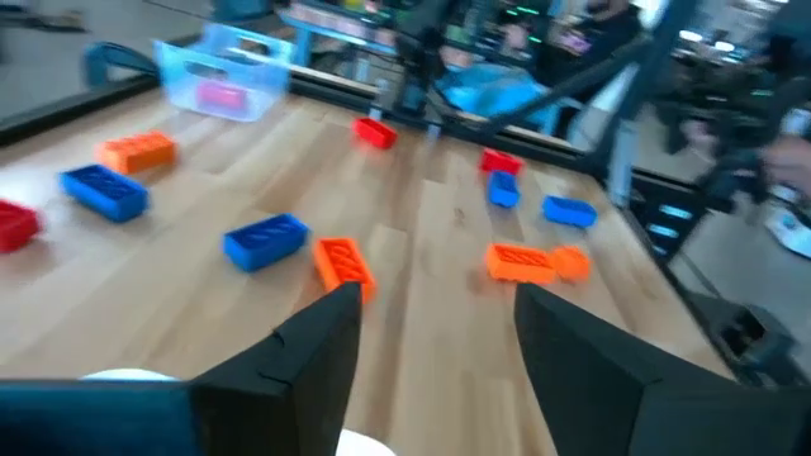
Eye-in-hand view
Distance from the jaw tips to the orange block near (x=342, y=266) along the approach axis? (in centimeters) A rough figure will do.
22 centimeters.

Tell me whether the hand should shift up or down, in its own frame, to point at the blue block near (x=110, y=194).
Down.

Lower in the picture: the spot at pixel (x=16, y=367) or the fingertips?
The spot at pixel (x=16, y=367).

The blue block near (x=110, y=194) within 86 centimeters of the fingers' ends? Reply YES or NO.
YES.

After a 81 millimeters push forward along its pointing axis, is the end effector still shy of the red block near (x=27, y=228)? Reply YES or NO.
YES.

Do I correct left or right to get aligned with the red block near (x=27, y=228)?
Left.

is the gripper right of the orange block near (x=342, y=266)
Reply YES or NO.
YES.

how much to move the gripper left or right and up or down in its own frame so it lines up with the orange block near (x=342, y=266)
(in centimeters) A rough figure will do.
Left: 7 centimeters / down: 9 centimeters.

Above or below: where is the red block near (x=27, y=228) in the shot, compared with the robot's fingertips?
Above.

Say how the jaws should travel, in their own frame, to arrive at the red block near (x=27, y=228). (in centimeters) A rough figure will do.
Left: 29 centimeters / down: 4 centimeters / forward: 18 centimeters.

